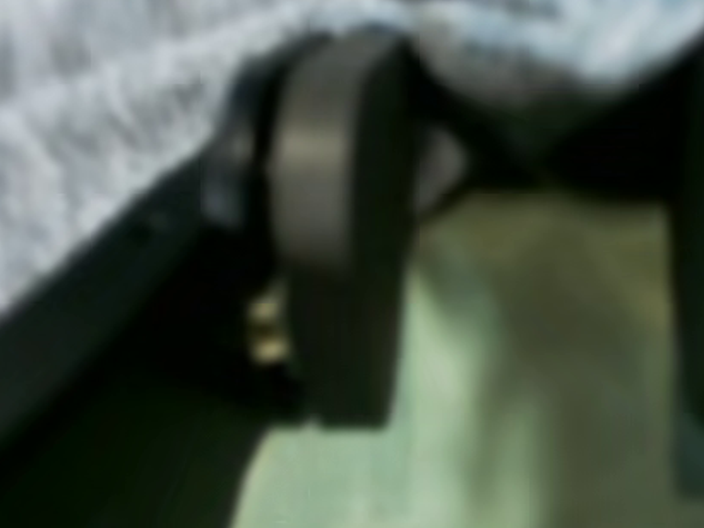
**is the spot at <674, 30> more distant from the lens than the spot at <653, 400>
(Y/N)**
N.

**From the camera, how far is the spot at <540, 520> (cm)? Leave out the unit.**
12.5

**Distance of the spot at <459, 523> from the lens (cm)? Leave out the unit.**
13.0

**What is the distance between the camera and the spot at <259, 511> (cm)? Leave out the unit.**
14.2

